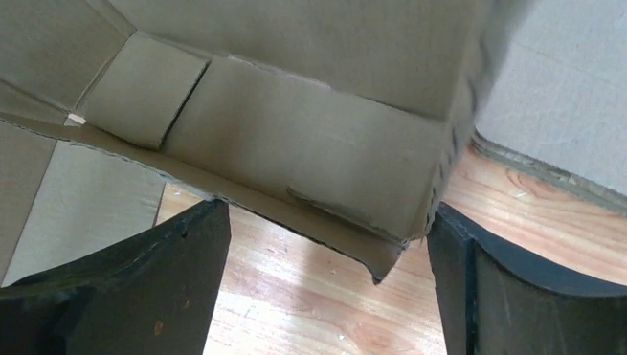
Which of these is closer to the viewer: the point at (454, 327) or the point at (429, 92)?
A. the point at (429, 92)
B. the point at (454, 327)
B.
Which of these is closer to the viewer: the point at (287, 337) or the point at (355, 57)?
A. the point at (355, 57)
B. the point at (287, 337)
A.
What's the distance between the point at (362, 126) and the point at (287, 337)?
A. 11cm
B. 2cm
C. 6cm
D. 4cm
A.
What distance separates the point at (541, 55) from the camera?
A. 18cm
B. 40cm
A.
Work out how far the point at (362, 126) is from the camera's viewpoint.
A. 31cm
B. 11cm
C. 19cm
C.
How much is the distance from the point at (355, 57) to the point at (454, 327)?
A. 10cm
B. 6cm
A.
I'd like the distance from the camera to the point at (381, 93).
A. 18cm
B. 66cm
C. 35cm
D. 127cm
A.
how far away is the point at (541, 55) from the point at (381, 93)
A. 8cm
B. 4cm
A.
